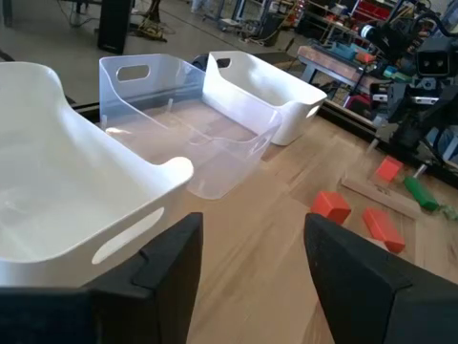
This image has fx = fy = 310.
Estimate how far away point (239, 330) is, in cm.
22.1
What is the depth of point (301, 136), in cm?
56.6
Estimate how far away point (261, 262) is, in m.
0.28
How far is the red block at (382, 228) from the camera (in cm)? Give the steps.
Real span ≈ 6.0 cm
Endpoints: (369, 207), (396, 252)
Span in pixels = √((396 - 369)² + (252 - 207)²) = 52 px
Depth = focal length × real span / span in pixels = 310 × 6.0 / 52 = 35.8 cm
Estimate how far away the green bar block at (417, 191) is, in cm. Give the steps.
Real span ≈ 7.5 cm
Endpoints: (405, 178), (435, 209)
Span in pixels = √((435 - 405)² + (209 - 178)²) = 43 px
Depth = focal length × real span / span in pixels = 310 × 7.5 / 43 = 54.1 cm
